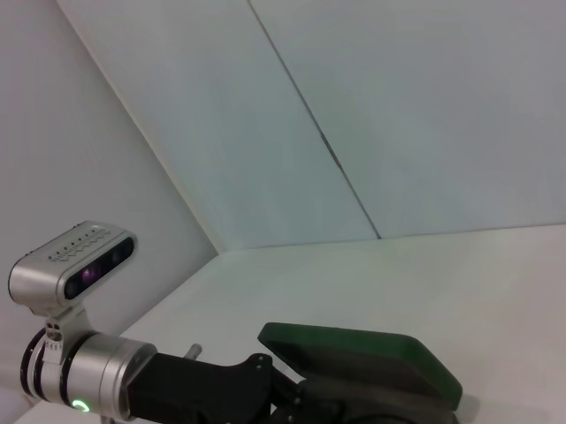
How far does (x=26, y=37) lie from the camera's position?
0.83 m

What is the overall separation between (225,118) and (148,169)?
274 millimetres

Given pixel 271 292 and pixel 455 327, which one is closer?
pixel 455 327

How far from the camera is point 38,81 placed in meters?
0.84

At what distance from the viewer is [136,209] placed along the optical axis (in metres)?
0.92

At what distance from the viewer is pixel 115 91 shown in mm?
868

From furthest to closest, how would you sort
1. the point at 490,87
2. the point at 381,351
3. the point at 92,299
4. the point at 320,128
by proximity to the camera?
the point at 92,299 > the point at 320,128 > the point at 490,87 > the point at 381,351

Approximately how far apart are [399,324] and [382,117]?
8.30 inches

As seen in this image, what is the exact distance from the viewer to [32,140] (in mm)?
833

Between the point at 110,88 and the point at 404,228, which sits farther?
the point at 110,88

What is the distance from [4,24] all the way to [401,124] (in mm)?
636

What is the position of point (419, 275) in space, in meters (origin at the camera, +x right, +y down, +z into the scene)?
(0.137, 0.065, 0.562)

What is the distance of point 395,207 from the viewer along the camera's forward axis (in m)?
0.62

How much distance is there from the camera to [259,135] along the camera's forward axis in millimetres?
696

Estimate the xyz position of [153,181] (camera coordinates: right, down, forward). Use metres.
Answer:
(-0.237, -0.056, 0.938)

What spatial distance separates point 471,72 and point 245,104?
0.978ft

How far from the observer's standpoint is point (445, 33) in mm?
463

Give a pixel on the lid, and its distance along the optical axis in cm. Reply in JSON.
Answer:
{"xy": [363, 359], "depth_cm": 36.6}
